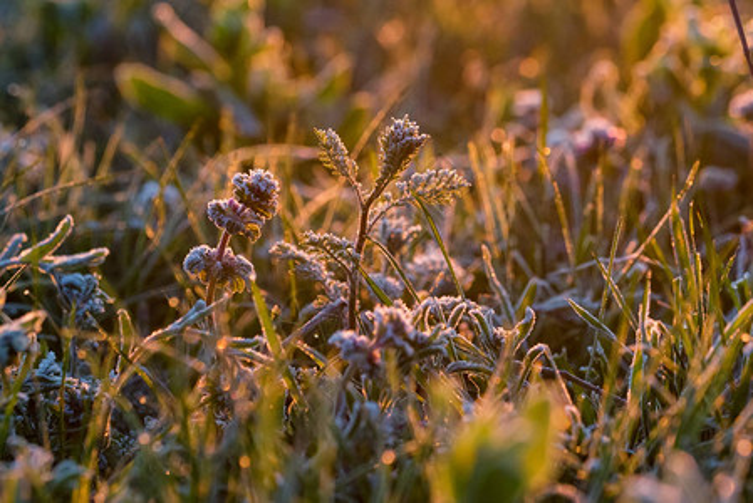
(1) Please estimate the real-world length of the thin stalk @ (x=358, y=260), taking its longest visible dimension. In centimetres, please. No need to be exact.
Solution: 4
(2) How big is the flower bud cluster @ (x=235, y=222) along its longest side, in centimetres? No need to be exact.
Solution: 4
